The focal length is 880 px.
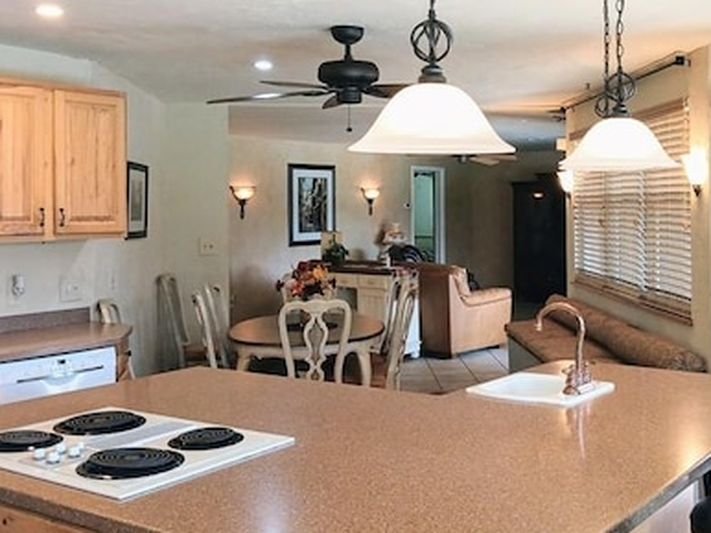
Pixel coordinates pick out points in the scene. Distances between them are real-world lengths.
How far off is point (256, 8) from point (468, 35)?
115 centimetres

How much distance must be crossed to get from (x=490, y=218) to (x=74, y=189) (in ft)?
31.4

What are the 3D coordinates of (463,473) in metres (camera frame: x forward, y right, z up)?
(2.04, 0.25, -0.47)

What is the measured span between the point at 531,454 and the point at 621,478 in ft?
0.90

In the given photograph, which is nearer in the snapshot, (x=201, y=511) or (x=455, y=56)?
(x=201, y=511)

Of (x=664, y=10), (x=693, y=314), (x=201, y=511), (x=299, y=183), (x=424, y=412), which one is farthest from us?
(x=299, y=183)

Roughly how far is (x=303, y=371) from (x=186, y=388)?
2559 millimetres

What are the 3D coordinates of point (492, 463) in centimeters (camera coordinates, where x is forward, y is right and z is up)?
(211, 33, -47)

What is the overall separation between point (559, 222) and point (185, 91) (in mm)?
7872

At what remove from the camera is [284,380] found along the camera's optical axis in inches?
127

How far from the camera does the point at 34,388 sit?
4.33 m

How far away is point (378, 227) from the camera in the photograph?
40.1 ft

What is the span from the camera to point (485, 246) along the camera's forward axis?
1366 centimetres

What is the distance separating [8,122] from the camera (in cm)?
449

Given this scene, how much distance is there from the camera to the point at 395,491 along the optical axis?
75.6 inches

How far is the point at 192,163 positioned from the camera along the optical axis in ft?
22.9

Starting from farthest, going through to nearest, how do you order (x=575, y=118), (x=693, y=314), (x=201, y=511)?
(x=575, y=118) > (x=693, y=314) > (x=201, y=511)

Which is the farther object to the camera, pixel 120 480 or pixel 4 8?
pixel 4 8

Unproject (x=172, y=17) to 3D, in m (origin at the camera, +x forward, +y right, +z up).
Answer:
(3.98, -0.82, 1.12)

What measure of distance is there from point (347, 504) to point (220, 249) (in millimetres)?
5362

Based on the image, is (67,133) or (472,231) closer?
(67,133)

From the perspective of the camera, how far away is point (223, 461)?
7.04ft

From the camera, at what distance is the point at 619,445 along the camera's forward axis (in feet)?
7.33
